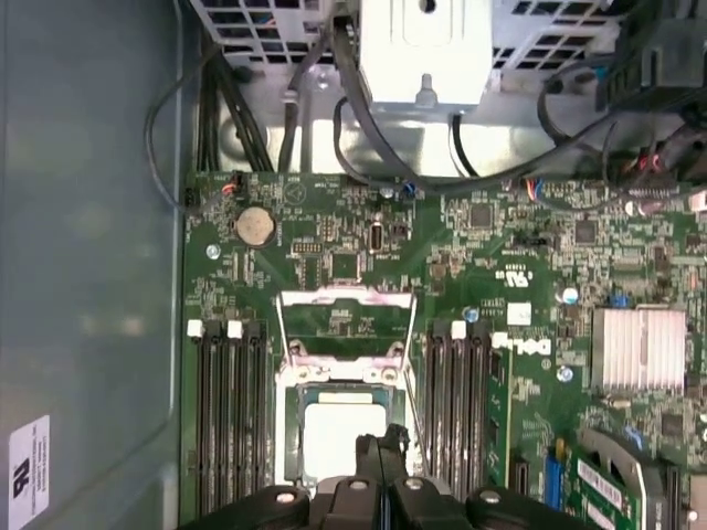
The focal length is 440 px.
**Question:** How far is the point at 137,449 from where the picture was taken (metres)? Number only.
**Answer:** 0.200

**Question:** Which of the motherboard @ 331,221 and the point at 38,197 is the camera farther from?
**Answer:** motherboard @ 331,221

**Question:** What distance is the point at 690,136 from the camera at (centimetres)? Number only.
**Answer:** 23.5

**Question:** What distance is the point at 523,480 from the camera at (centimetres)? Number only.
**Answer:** 23.4

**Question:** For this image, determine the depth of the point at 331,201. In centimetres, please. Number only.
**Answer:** 24.2

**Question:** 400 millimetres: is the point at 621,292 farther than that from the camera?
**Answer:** no

